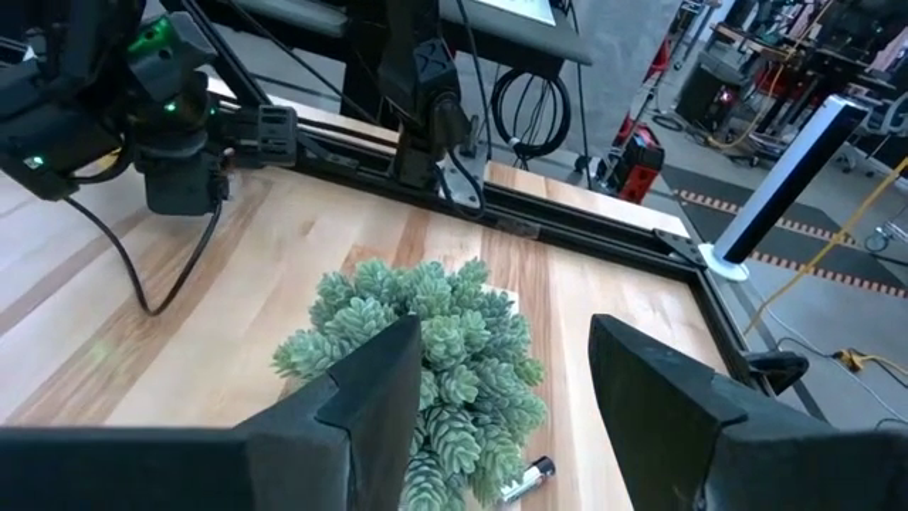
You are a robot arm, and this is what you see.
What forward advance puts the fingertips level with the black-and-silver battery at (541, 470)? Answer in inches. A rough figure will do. Around 6 inches forward.
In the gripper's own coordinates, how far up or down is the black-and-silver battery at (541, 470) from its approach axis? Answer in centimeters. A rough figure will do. It's 19 centimeters down.
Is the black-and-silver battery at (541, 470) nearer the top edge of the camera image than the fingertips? No.
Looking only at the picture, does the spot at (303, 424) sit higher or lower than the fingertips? In the picture, the spot at (303, 424) appears lower than the fingertips.
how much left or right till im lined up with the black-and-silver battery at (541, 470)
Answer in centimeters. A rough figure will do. Estimate: 4 centimeters right.
